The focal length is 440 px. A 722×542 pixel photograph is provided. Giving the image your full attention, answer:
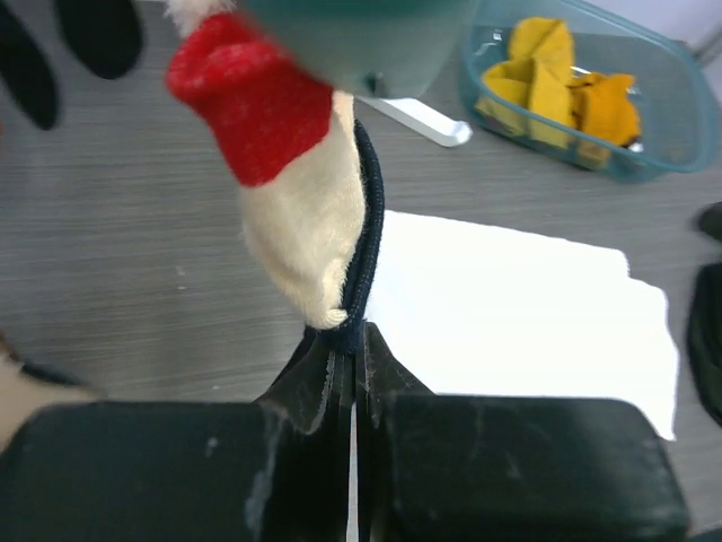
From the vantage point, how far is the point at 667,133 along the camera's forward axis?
2.048ft

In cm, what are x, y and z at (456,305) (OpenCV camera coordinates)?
(9.4, 3.2, 44.2)

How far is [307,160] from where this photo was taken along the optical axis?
87mm

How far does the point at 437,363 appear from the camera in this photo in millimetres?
404

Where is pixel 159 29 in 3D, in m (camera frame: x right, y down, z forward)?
(-0.245, -0.295, 0.531)

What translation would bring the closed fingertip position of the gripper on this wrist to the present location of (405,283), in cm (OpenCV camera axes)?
(4.6, -0.8, 28.5)

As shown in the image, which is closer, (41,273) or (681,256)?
(41,273)

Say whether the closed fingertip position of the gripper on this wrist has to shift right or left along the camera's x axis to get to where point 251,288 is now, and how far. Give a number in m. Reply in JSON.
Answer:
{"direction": "left", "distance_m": 0.106}

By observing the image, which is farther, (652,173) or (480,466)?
(652,173)

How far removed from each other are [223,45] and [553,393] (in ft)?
1.48

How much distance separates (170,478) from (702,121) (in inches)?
29.74

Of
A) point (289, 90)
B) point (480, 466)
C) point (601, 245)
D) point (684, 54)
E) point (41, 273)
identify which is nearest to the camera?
point (480, 466)

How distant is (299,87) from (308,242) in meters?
0.03

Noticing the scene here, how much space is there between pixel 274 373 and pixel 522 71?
1.608ft

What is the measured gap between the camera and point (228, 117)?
0.234 feet

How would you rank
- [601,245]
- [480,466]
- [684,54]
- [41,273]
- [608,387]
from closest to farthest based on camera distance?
[480,466]
[41,273]
[608,387]
[601,245]
[684,54]

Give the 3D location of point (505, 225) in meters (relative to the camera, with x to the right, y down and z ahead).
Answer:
(0.175, -0.058, 0.536)

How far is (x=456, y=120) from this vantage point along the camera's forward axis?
1.910ft

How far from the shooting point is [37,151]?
1.445 ft

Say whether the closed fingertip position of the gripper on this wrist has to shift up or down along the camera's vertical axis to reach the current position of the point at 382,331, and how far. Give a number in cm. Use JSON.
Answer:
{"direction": "down", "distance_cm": 3.5}

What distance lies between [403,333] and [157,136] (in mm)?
337

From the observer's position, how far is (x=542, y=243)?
50.3 cm

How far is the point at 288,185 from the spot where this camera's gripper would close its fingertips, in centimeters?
7.3

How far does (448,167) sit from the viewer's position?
0.55 metres

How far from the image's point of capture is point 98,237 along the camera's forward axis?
42.2cm

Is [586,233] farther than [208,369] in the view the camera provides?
Yes

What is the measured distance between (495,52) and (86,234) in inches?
22.83
